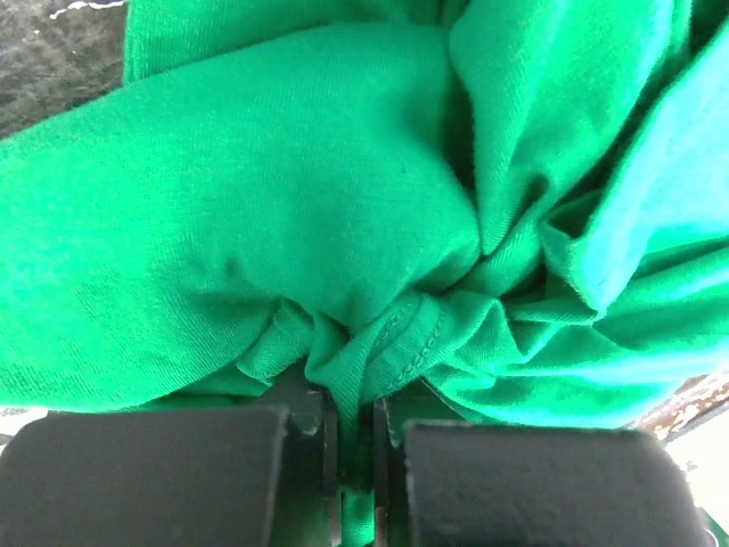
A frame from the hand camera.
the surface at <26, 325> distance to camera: 89 millimeters.
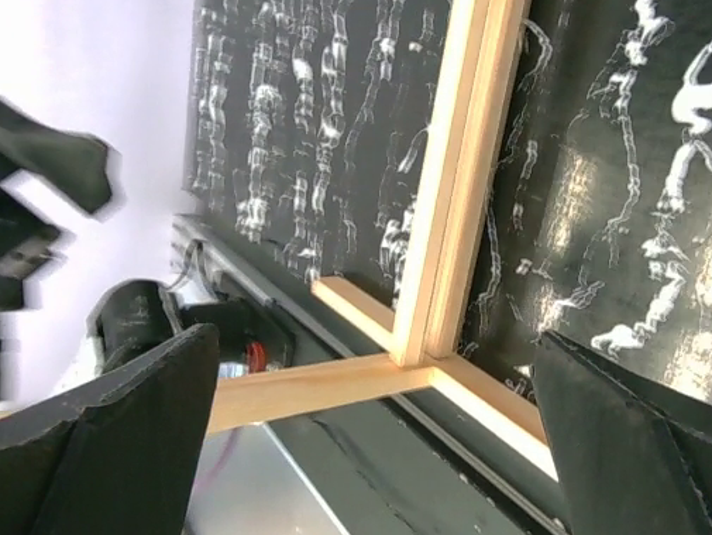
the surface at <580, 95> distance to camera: 250 millimeters.
